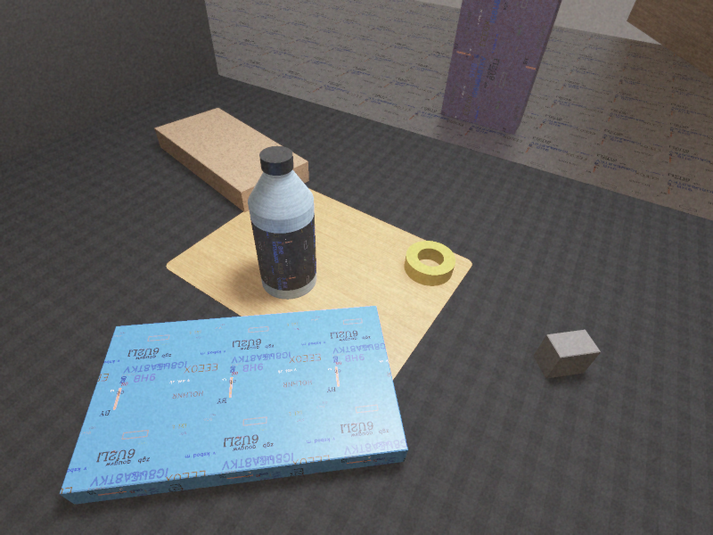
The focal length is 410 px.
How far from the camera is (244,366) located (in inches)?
14.70

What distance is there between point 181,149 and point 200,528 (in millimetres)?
514

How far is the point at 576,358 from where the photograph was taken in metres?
0.39

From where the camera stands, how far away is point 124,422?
333 mm

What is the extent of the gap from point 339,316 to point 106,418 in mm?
217

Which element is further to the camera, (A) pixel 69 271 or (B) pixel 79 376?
(A) pixel 69 271

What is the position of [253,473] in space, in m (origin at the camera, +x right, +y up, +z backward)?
(-0.079, -0.158, -0.317)

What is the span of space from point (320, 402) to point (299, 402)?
1.8 centimetres

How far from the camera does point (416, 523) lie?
1.030ft

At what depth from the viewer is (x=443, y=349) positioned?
427 mm

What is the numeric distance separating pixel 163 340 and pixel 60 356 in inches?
4.35

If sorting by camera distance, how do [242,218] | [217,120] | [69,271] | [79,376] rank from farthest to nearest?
[217,120] > [242,218] > [69,271] > [79,376]

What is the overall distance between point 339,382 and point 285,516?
109mm

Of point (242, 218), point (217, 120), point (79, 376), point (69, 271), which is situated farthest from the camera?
point (217, 120)

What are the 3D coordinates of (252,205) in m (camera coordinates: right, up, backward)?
(-0.099, 0.059, -0.392)

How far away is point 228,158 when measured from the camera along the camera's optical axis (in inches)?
23.88

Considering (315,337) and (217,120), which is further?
(217,120)

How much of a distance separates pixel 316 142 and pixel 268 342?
0.44 m

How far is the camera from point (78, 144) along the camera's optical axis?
0.69 m

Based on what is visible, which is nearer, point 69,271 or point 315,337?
point 315,337

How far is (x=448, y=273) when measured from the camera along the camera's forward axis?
48.3 centimetres

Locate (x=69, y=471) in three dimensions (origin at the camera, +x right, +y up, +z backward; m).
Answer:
(-0.213, -0.151, -0.305)

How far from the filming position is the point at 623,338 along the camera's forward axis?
44.7 cm
